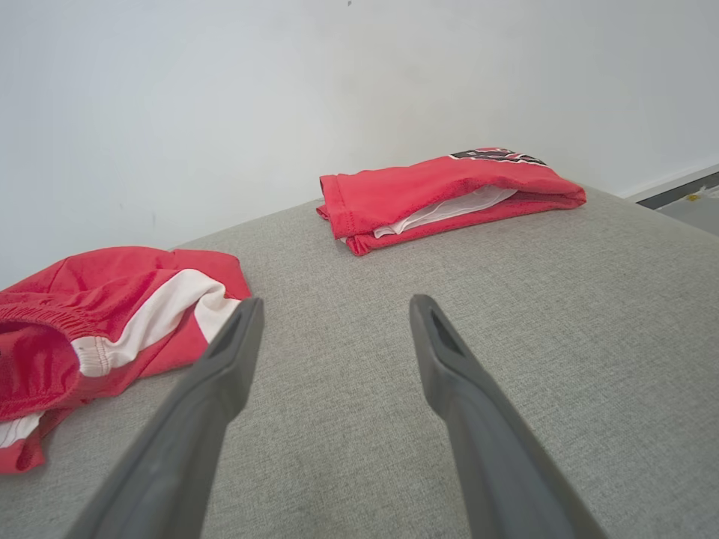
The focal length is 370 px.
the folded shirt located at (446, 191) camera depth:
0.300 m.
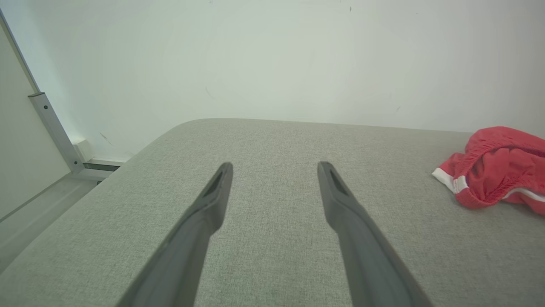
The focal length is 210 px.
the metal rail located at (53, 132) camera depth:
0.680 m.
